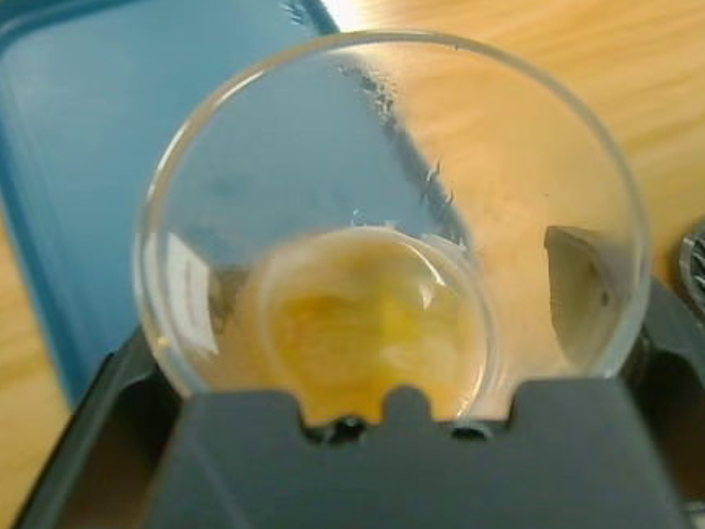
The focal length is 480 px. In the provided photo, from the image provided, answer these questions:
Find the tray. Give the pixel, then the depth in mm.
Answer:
(70, 129), 234 mm

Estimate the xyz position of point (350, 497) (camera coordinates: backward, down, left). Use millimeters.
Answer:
(-47, 23, 0)

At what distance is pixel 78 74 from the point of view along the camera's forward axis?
0.25 m

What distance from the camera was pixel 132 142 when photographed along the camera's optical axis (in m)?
0.23

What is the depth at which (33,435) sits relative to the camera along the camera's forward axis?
184 mm

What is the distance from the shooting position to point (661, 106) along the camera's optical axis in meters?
0.26

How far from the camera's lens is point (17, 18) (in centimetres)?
25.2

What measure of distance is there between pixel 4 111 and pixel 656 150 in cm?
32.2

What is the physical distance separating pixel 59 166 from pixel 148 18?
0.09 metres

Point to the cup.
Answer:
[398, 194]

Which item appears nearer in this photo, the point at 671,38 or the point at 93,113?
the point at 93,113

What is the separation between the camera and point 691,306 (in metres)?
0.20

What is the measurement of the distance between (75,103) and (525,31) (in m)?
0.24

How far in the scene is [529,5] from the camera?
28.6 cm

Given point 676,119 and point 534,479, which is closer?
point 534,479

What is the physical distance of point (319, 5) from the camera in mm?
260

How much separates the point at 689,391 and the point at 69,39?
0.964ft

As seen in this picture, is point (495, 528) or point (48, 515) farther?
point (48, 515)

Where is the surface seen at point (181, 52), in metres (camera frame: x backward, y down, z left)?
(-0.254, -0.105, 0.084)
